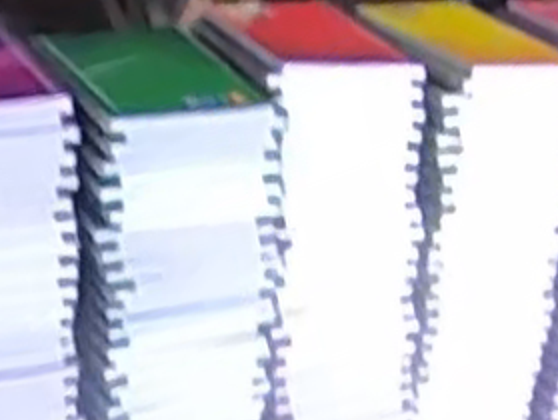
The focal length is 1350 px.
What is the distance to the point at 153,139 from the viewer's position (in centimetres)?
63.3

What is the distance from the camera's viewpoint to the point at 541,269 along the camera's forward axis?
0.813 meters

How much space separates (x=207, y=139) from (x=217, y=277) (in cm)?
8.0

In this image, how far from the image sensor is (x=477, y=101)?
2.416 ft

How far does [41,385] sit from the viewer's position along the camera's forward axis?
683mm

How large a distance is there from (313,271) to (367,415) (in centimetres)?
11.0

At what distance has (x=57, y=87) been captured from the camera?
2.136ft

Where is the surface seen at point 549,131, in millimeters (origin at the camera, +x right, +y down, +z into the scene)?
(155, -46, 769)

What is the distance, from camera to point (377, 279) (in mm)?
759

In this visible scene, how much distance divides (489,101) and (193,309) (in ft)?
0.654

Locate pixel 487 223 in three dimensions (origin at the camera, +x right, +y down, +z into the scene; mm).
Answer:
(120, 7, 776)

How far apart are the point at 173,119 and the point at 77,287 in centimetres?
9.9

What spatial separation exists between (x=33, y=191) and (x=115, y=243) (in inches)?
1.83

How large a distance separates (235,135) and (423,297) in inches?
7.34

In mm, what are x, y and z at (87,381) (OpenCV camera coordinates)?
(-97, 87, 692)

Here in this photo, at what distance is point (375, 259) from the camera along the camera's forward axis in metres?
0.752

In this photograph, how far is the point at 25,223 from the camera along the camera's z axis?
2.100 feet

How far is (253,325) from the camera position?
2.363 ft
